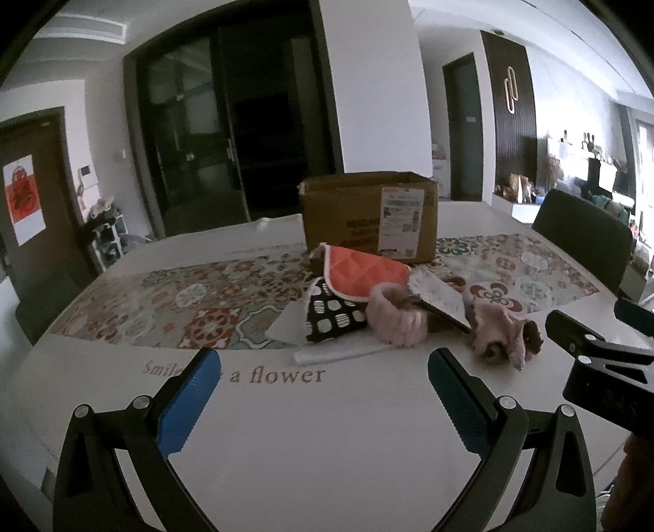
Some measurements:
- Work out how far the white table at (311, 442) is from the camera's viewpoint. (Unit: cm) Number only.
= 20.3
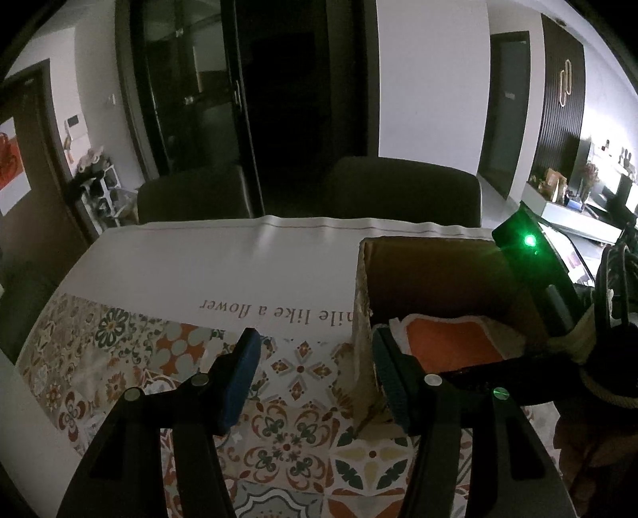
- Work out how far pixel (416, 209) is from the camera's viewpoint. (Unit: cm) Number only.
= 50.8
